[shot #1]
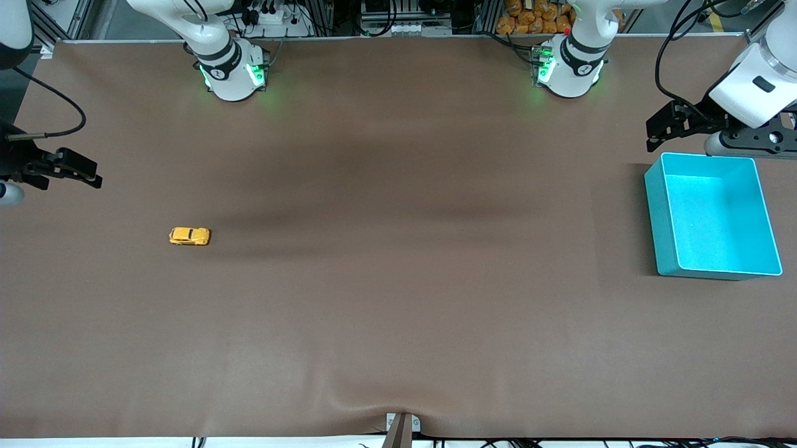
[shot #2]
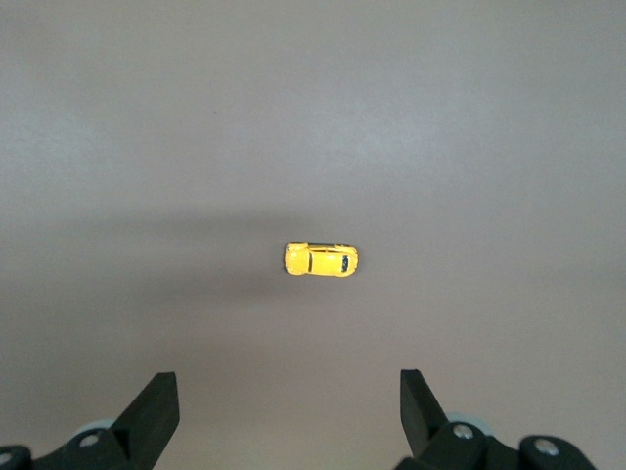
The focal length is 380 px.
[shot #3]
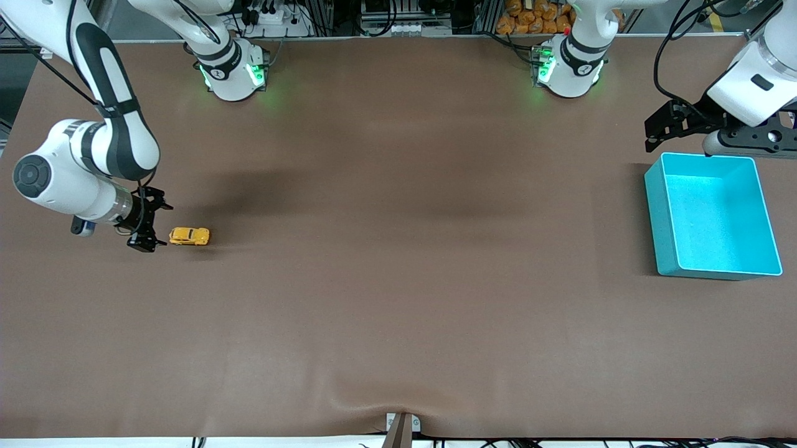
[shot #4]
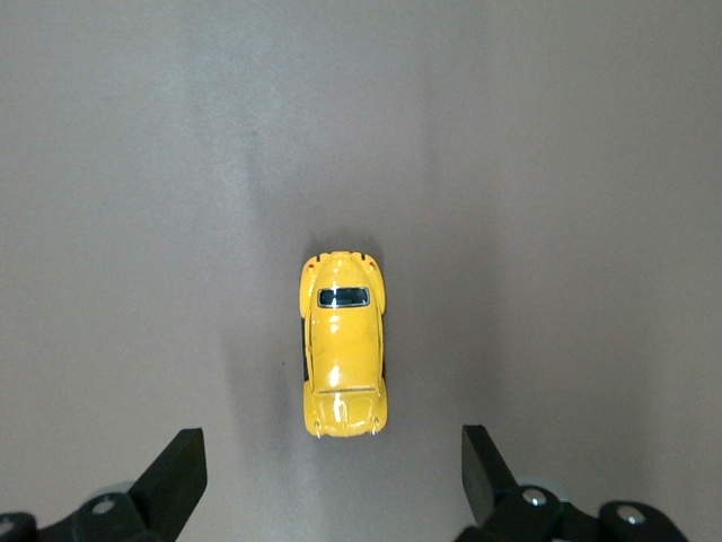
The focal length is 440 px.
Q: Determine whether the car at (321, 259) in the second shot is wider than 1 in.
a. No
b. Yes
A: b
